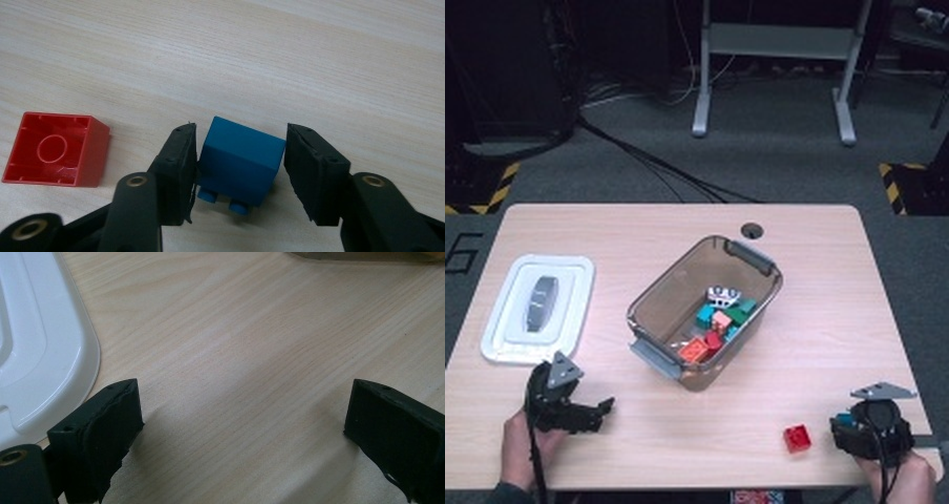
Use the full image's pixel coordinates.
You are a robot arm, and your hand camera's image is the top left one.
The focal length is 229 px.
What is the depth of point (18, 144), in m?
0.101
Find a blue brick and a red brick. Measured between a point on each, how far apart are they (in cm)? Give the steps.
Blue brick: pixel (238, 158), depth: about 8.7 cm
Red brick: pixel (56, 150), depth: about 11.0 cm
Offset in the image plane: about 8.7 cm
Depth offset = 11.0 - 8.7 = 2.3 cm
Distance = sqrt(offset in the image plane^2 + depth offset^2) = sqrt(8.7^2 + 2.3^2) = 9.0 cm
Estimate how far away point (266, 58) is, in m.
0.141
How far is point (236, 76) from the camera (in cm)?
13.8
